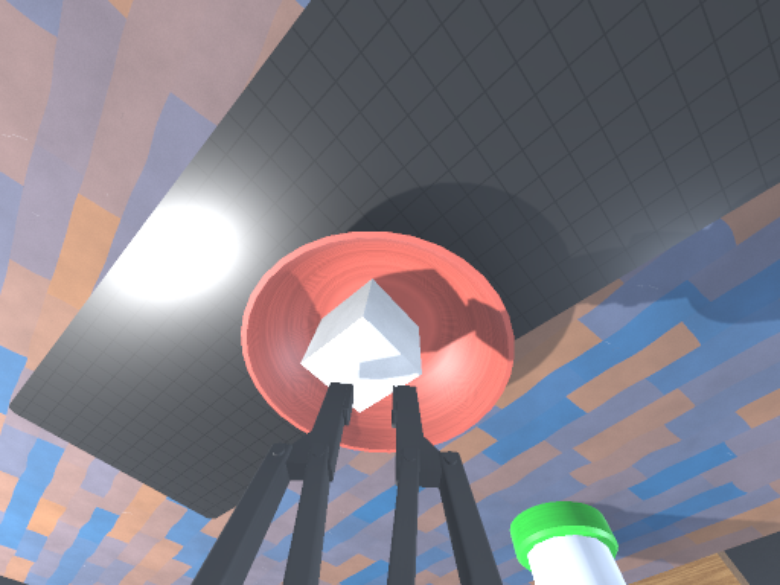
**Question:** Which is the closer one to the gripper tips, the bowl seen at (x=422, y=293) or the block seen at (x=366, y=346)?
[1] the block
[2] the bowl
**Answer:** 1

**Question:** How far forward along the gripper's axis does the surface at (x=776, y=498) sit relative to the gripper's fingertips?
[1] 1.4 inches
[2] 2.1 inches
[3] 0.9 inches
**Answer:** 2

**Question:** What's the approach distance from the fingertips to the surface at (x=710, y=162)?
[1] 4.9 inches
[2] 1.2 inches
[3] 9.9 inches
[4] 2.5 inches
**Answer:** 4

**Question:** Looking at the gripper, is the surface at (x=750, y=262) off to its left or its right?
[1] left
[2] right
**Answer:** 2

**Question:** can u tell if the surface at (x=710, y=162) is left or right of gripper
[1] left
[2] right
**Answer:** 2

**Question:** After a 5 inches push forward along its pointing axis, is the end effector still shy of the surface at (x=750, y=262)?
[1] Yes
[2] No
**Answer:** 2

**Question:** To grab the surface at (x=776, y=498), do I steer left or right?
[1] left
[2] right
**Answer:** 2

